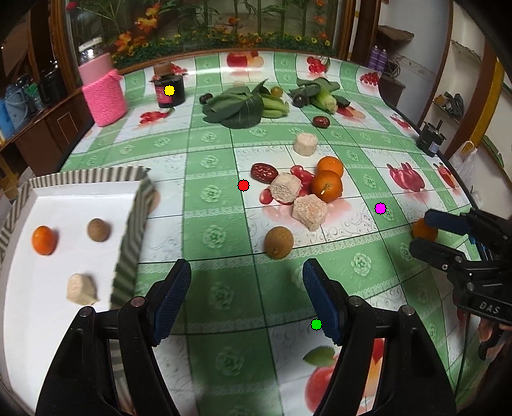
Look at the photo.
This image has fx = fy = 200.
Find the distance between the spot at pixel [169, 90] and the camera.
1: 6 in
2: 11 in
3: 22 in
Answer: 2: 11 in
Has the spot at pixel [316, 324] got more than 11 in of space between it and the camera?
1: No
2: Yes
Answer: 1: No
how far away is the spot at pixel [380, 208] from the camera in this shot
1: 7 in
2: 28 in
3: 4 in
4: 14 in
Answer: 1: 7 in
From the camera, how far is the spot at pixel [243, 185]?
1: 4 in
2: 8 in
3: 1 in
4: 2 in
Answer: 2: 8 in
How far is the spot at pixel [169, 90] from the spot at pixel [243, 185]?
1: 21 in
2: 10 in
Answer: 2: 10 in
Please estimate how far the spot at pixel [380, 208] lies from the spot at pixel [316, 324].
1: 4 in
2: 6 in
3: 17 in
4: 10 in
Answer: 2: 6 in
